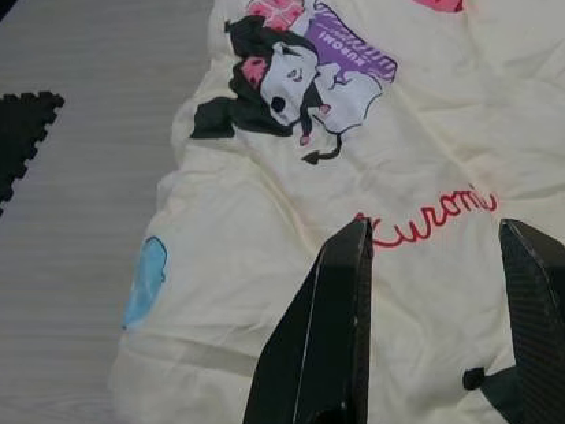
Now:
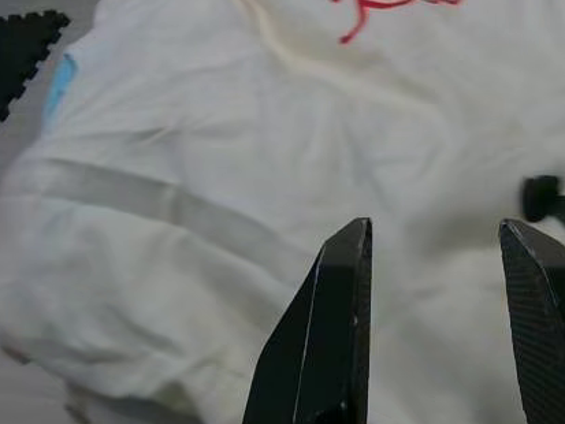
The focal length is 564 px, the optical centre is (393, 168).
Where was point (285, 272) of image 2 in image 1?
hidden
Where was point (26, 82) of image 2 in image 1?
[27, 162]
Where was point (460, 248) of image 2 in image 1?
[434, 410]
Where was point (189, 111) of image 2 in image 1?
[268, 309]
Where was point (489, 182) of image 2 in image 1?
[448, 372]
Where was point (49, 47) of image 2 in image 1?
[47, 127]
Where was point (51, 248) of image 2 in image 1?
[187, 397]
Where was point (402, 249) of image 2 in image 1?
[405, 411]
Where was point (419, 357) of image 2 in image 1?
out of view
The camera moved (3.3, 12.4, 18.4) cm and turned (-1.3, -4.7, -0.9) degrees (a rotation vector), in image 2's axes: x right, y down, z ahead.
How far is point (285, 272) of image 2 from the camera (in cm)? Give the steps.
Match in image 1: hidden, so can't triangulate
Estimated depth ≈ 20.3 cm
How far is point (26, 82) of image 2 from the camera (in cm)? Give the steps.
Match in image 1: (27, 162)
Lens distortion: small
Corrected for the turn = (27, 162) rotated by (1.3, 4.7, 0.9) degrees = (90, 145)
Shift in x = 90 - 26 = 64 px
Pixels from centre = 90 - 393 = -303 px
Depth = (focal length * move right - pixels from centre * move ahead) / shift = (564 * 3.3 - (-303) * 18.4) / 64 = (1861.2 - (-5575.2)) / 64 = 7436.4 / 64 = 116.2 cm
